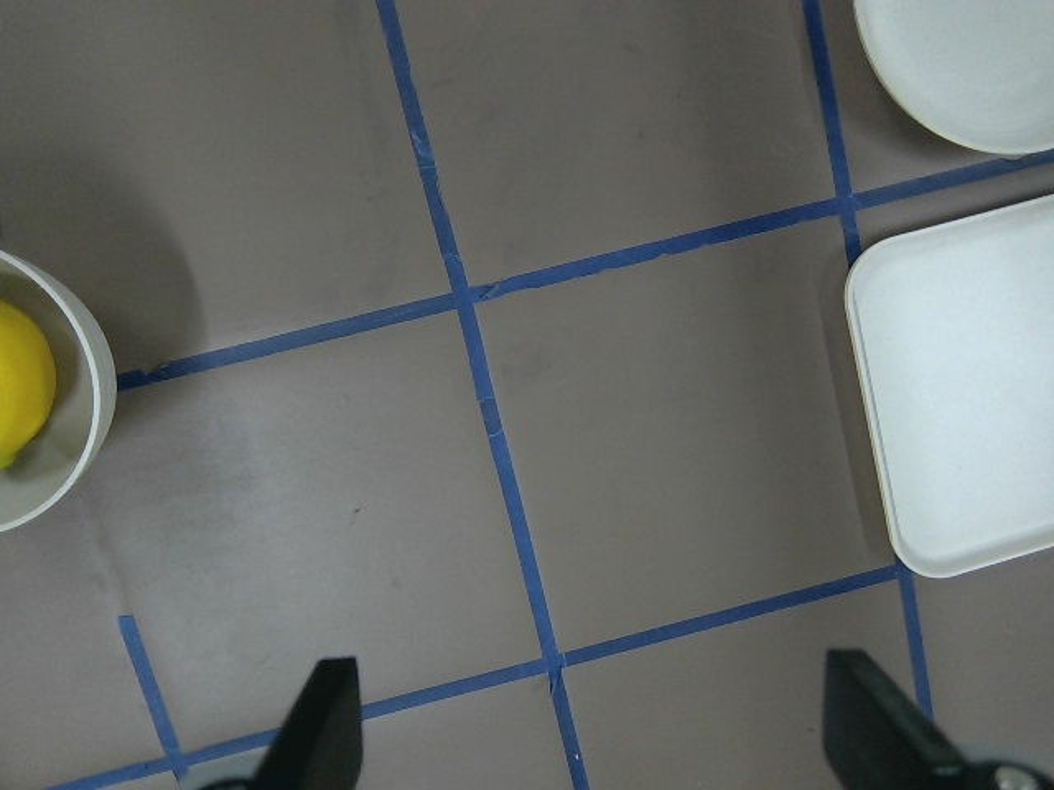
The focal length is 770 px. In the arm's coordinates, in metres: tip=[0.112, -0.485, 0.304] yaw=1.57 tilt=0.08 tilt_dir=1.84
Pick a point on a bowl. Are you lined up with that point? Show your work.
Bowl: at (53, 461)
Spot straight below the gripper: (515, 444)
Gap right in the picture: about -0.264 m
Gap up in the picture: about 0.003 m
Picture right, in the arm's axes = (cos(yaw), sin(yaw)) = (cos(1.57), sin(1.57)) = (0.001, 1.000)
Picture up, in the arm's axes = (-sin(yaw), cos(yaw)) = (-1.000, 0.001)
Move = gap right * picture right + gap up * picture up = -0.264 * (0.001, 1.000) + 0.003 * (-1.000, 0.001) = (-0.003, -0.264) m
New position = tip + move = (0.112, -0.485) + (-0.003, -0.264) = (0.109, -0.749) m
Length of the move = sqrt((-0.003)^2 + (-0.264)^2) = 0.264 m
Lined up (within 0.02 m)? 0.264 >= 0.02, so no
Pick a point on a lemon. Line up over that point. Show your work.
Lemon: at (27, 362)
Spot straight below the gripper: (515, 444)
Gap right in the picture: about -0.255 m
Gap up in the picture: about 0.061 m
Picture right, in the arm's axes = (cos(yaw), sin(yaw)) = (cos(1.57), sin(1.57)) = (0.001, 1.000)
Picture up, in the arm's axes = (-sin(yaw), cos(yaw)) = (-1.000, 0.001)
Move = gap right * picture right + gap up * picture up = -0.255 * (0.001, 1.000) + 0.061 * (-1.000, 0.001) = (-0.061, -0.255) m
New position = tip + move = (0.112, -0.485) + (-0.061, -0.255) = (0.051, -0.740) m
Length of the move = sqrt((-0.061)^2 + (-0.255)^2) = 0.262 m
Lined up to begin with (within 0.02 m)? 0.262 >= 0.02, so no
